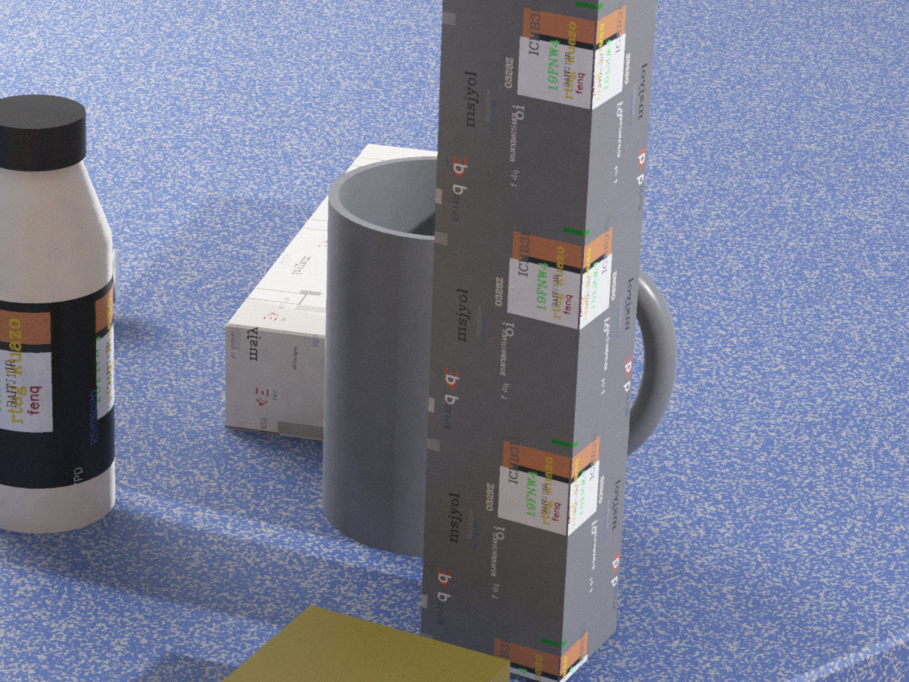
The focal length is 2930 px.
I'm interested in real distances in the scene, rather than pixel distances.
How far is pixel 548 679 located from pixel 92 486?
162 millimetres

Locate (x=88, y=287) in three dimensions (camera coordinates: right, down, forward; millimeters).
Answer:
(-107, -16, 856)

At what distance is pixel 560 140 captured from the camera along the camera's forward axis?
74.6 centimetres

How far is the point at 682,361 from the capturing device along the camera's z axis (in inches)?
39.87

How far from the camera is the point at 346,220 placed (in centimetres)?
84.8

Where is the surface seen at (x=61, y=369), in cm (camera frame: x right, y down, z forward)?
(-11.5, 0.8, 86.0)

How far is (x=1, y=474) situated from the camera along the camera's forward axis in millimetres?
874

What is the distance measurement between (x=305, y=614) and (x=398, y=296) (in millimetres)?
104

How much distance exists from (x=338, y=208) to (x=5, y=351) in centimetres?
10.6

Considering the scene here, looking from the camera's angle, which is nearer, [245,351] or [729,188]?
[245,351]

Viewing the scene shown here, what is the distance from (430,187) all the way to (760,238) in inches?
10.07

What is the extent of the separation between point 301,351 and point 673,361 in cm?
13.0

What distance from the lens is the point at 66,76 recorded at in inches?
49.89

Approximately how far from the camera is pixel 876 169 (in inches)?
47.08

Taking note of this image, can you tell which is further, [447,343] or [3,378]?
[3,378]

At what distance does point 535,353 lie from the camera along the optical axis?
30.41 inches

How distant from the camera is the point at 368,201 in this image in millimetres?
889

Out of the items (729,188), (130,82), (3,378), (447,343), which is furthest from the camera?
(130,82)

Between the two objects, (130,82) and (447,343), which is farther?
(130,82)

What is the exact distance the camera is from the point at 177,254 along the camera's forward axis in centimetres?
108.6

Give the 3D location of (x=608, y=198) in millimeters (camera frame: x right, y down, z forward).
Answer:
(40, -37, 761)

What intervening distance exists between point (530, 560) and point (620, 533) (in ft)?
0.12

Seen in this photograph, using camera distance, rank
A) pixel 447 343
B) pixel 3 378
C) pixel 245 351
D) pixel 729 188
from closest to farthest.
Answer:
pixel 447 343 < pixel 3 378 < pixel 245 351 < pixel 729 188
